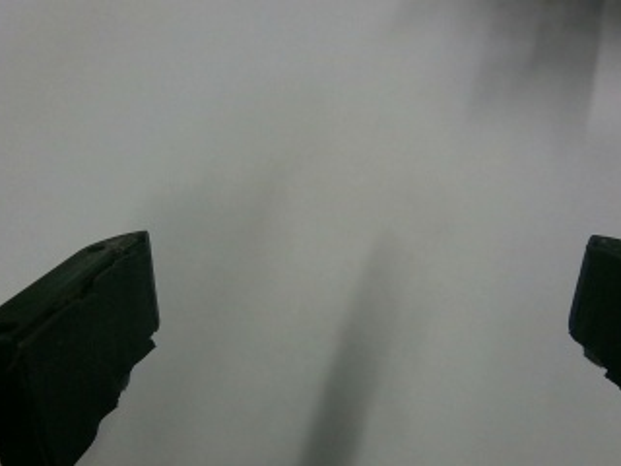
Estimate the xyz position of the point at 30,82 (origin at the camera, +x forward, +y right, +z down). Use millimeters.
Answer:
(241, -158, -85)

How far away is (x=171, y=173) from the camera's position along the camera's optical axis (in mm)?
219

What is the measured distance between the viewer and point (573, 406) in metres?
0.18

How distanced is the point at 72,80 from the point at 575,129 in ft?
0.95

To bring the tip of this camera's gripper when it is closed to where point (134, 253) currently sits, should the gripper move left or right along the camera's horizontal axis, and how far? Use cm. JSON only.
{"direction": "left", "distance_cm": 4.7}

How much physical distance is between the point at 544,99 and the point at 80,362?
27.2cm

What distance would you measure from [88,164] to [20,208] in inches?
1.48

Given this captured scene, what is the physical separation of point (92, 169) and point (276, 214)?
0.10 metres

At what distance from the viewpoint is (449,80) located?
25.3 centimetres

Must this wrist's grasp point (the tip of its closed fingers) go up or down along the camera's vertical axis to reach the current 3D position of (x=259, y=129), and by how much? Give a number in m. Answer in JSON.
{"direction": "up", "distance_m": 0.065}

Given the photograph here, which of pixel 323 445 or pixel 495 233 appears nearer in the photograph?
pixel 323 445

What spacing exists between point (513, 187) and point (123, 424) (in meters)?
0.22

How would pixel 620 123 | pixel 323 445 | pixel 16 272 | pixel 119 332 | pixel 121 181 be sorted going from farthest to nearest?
pixel 620 123 → pixel 121 181 → pixel 16 272 → pixel 323 445 → pixel 119 332

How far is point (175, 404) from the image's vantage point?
0.17 meters

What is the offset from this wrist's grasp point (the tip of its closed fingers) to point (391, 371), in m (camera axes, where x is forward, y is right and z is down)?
(0.068, 0.022, 0.052)

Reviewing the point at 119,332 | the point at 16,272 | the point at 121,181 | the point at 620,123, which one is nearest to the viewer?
the point at 119,332

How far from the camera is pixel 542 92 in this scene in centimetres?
25.1

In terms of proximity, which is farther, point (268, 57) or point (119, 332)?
point (268, 57)

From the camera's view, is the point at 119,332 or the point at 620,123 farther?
the point at 620,123

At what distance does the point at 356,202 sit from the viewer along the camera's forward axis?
21.5cm

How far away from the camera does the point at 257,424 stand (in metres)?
0.17

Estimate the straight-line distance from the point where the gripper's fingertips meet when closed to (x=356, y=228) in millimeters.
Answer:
97

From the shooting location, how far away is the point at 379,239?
0.678ft

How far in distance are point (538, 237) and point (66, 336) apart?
211mm

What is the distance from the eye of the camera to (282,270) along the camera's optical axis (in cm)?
19.9

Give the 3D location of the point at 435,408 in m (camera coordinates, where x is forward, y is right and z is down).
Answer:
(0.175, 0.053, 0.074)

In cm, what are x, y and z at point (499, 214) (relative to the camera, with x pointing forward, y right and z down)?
(21.4, 9.8, -1.0)
